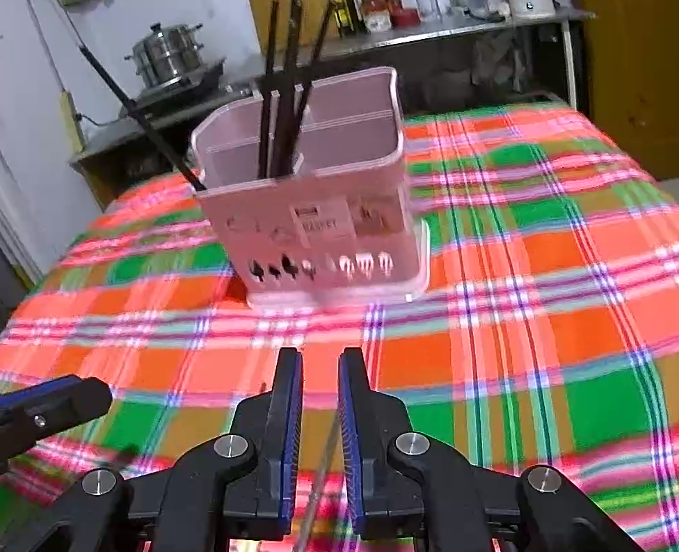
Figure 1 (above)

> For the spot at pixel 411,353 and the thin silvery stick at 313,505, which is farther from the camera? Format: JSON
{"result": "spot at pixel 411,353"}
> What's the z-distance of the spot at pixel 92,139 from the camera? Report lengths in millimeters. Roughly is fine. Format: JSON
{"result_mm": 1379}
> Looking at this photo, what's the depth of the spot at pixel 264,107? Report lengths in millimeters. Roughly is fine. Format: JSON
{"result_mm": 218}
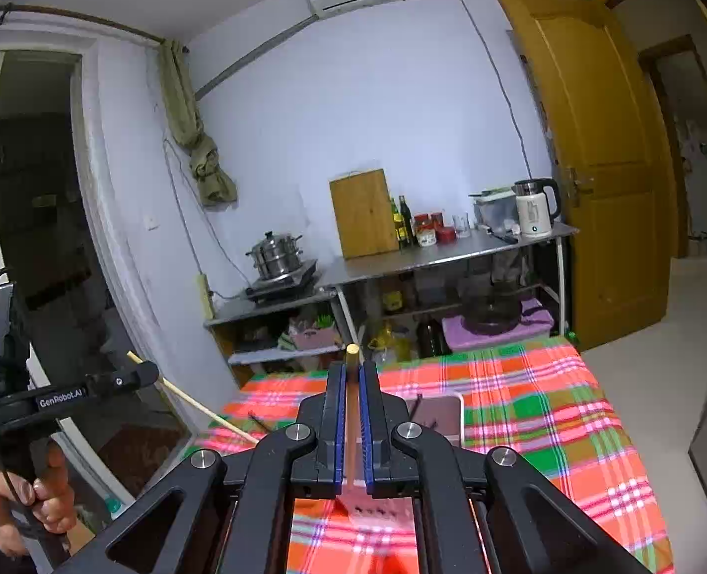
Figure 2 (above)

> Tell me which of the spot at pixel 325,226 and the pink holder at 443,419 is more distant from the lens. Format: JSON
{"result": "spot at pixel 325,226"}
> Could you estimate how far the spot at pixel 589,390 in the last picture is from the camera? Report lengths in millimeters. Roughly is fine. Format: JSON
{"result_mm": 349}
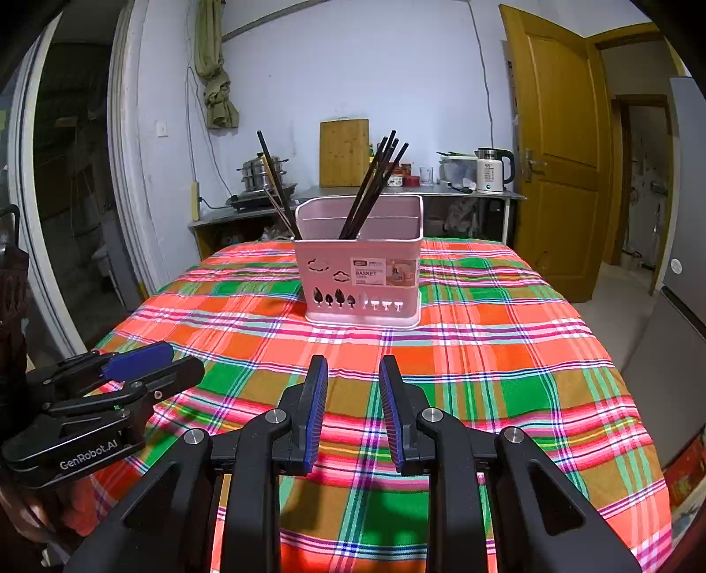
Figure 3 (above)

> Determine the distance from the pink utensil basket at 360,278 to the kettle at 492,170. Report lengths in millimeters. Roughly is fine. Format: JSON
{"result_mm": 1194}
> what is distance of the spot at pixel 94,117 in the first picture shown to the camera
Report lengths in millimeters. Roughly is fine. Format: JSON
{"result_mm": 1405}
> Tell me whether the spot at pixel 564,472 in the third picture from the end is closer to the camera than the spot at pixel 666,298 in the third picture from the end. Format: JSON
{"result": true}
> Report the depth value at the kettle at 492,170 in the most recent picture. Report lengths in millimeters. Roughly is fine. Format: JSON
{"result_mm": 1087}
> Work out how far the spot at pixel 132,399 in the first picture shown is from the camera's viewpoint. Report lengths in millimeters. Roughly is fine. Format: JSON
{"result_mm": 287}
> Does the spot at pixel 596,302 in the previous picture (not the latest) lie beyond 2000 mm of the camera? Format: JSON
{"result": false}
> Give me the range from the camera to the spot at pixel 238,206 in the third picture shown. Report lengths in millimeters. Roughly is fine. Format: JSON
{"result_mm": 1327}
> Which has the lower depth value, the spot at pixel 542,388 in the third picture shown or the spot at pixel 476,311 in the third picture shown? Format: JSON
{"result": "spot at pixel 542,388 in the third picture shown"}
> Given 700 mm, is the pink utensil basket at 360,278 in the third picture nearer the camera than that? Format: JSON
{"result": true}
